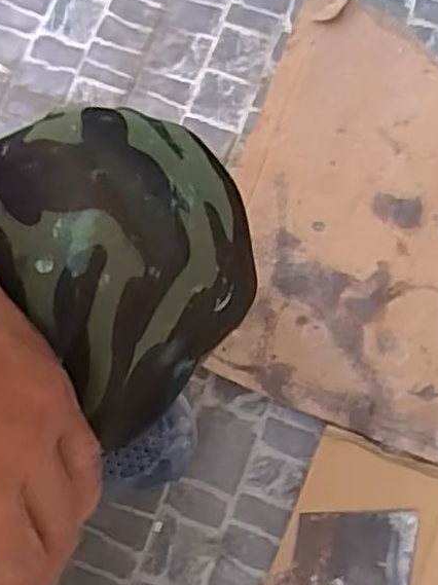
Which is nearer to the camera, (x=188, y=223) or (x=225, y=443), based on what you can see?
(x=188, y=223)

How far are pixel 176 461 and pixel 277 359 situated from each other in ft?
0.419

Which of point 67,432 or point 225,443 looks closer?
point 67,432

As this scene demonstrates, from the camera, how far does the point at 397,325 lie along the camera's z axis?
63.3 centimetres

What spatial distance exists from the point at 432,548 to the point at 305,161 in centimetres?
36.7

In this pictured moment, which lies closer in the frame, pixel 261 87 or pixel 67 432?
pixel 67 432

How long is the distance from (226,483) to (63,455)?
0.418m

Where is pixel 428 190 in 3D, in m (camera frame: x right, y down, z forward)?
(0.201, -0.098, 0.653)

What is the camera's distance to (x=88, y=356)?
25.2cm

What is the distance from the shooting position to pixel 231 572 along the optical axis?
0.618 meters

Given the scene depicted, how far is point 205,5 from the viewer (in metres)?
0.721

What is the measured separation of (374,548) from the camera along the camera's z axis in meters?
0.593

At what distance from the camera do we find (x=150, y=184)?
0.244 meters

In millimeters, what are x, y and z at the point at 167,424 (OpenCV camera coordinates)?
(-42, 108, 584)

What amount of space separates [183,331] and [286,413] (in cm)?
38.8

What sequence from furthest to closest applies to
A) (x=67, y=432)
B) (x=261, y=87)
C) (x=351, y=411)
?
(x=261, y=87), (x=351, y=411), (x=67, y=432)

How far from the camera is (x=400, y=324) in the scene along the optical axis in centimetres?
63.3

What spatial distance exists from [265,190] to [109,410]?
0.434 meters

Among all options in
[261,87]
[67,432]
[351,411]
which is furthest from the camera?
[261,87]

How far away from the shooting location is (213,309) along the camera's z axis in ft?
0.866

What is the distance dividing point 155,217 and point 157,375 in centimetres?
6.8

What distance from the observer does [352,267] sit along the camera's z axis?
64.9 cm

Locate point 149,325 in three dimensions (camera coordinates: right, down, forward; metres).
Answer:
(-0.024, 0.011, 0.247)
